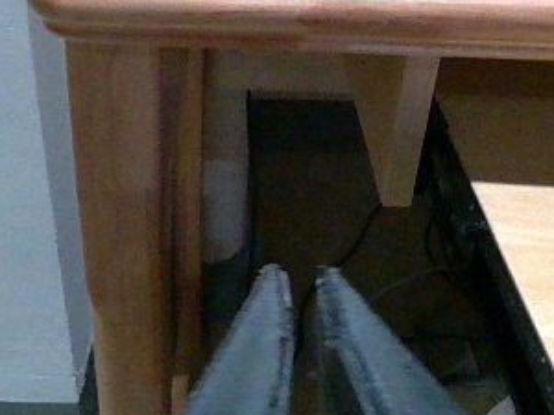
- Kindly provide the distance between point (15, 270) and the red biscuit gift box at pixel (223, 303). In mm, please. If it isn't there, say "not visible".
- not visible
